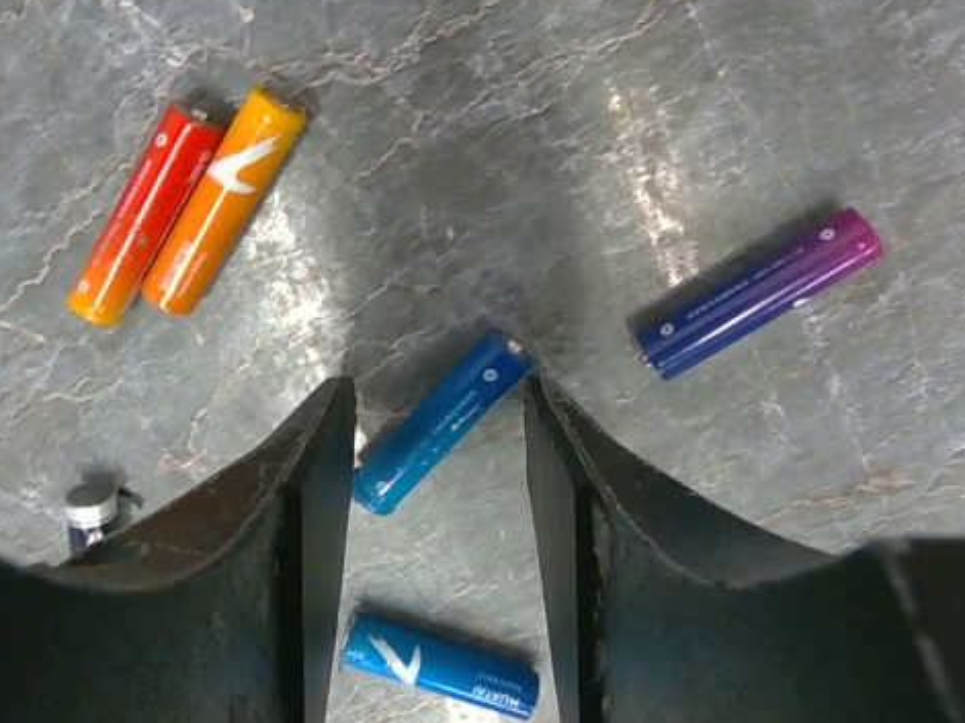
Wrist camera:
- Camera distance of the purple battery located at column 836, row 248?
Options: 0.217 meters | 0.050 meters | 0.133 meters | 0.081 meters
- 0.133 meters
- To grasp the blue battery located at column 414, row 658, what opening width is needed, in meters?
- 0.010 meters
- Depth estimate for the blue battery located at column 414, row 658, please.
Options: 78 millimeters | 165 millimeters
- 165 millimeters
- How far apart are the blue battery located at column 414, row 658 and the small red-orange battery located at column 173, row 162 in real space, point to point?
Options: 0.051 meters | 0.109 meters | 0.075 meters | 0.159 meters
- 0.109 meters
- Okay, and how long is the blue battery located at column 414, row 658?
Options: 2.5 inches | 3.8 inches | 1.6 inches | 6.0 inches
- 1.6 inches
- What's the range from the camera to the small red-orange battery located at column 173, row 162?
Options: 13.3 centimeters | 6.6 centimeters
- 13.3 centimeters
